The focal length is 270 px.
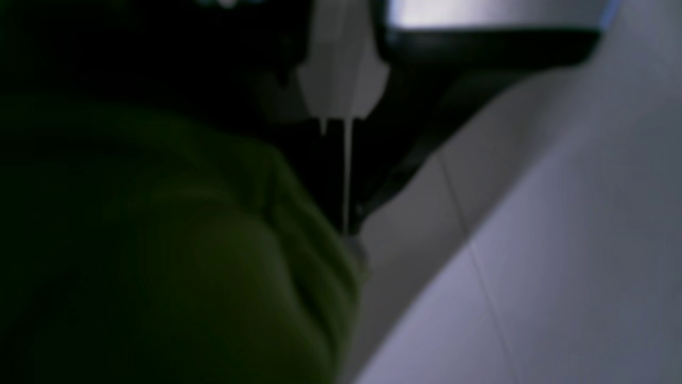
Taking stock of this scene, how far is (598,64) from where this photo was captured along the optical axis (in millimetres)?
189

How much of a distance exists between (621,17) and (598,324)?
0.222 m

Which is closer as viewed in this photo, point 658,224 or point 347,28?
point 347,28

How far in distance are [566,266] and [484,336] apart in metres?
0.074

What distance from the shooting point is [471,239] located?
0.173 metres

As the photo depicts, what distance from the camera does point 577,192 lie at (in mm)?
191

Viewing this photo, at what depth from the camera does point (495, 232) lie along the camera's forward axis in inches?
6.95

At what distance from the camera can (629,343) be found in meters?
0.219

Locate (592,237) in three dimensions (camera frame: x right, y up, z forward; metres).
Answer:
(0.174, -0.032, 0.197)

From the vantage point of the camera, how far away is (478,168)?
0.170 meters

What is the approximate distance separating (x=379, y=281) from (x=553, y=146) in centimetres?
14.1

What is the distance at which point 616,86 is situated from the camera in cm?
19.5

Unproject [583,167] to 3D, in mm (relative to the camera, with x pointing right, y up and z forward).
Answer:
(161, 16, 190)

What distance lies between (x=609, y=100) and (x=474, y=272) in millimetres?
153

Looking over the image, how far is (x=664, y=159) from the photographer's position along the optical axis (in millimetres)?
215

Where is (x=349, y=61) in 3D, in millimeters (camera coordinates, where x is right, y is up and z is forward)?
(5, 68, 145)

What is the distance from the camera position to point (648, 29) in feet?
0.677

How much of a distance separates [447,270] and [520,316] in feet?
0.206

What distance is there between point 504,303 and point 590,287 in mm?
73
